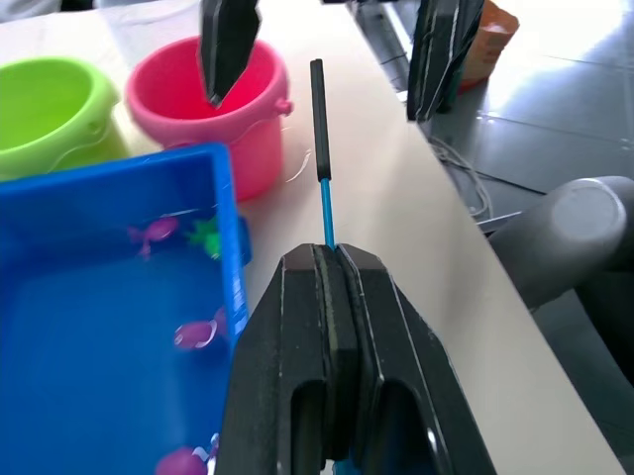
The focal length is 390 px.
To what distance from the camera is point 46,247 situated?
0.26m

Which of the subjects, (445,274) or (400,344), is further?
(445,274)

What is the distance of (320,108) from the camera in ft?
0.45

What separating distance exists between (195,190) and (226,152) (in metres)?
0.04

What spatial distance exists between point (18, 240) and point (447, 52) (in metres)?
0.28

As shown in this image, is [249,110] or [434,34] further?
[249,110]

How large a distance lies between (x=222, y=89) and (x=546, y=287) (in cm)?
37.7

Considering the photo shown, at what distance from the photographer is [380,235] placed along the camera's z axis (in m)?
0.29

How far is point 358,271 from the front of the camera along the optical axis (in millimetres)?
72

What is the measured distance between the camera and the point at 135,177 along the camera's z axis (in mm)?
238

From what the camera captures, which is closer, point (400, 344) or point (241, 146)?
point (400, 344)

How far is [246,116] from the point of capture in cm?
24.2

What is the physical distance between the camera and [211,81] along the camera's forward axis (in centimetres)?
15.7

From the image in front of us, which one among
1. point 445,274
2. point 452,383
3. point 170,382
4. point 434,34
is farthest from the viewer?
point 445,274

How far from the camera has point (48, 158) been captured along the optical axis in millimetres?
237

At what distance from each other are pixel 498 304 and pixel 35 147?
0.31 metres

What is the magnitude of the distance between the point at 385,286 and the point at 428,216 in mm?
239

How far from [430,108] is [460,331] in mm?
162

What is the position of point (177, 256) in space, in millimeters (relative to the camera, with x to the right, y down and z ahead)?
(-95, 14, 268)

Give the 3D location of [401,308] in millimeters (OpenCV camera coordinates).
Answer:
(15, 12, 66)

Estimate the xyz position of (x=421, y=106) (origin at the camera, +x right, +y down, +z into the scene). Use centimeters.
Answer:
(3.5, -4.3, 12.8)

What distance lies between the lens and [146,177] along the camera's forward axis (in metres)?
0.24

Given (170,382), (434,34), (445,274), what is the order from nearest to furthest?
(434,34) → (170,382) → (445,274)
